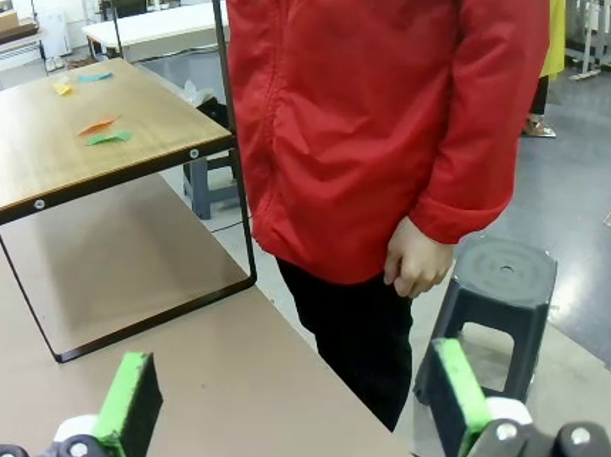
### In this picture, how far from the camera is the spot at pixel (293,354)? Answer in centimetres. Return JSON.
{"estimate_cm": 42.7}

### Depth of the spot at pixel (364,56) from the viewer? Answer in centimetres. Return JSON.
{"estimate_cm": 51.4}

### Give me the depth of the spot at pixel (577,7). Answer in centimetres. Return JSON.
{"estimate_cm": 399.4}

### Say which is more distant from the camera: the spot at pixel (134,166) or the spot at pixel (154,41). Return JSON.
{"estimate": "spot at pixel (154,41)"}

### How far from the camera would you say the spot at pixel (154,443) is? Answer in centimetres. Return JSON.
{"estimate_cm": 35.0}

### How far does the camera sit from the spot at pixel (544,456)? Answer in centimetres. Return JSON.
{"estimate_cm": 9.2}

